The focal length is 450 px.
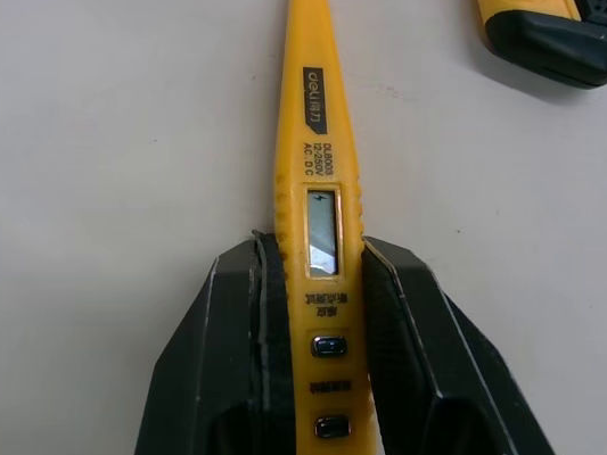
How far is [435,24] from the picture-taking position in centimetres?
12.3

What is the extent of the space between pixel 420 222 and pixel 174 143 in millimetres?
65

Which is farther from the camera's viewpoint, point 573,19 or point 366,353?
point 573,19

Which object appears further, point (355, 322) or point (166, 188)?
point (166, 188)

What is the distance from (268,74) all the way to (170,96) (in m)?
0.026

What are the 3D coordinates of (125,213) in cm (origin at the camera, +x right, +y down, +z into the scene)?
(-4.2, -0.3, 10.5)

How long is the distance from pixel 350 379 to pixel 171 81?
84mm

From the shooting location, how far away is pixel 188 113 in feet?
0.367

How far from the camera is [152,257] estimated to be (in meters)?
0.104

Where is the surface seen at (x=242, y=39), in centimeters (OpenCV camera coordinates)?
(-1.6, -4.9, 11.6)

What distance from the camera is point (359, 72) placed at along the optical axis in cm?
11.8

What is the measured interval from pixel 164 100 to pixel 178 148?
0.013m

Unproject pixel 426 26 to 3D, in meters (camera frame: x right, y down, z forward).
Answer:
(0.034, -0.055, 0.123)

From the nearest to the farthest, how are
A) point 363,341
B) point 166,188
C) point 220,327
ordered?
1. point 220,327
2. point 363,341
3. point 166,188

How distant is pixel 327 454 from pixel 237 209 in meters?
0.057

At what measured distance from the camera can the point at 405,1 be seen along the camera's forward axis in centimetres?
12.3

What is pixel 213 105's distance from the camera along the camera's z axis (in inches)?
4.43

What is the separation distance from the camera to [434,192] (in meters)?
0.115

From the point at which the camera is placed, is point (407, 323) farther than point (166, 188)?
No

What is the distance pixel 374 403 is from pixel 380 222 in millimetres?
45

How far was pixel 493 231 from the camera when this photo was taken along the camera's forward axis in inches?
4.48

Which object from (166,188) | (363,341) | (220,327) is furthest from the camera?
(166,188)

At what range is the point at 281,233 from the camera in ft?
0.297
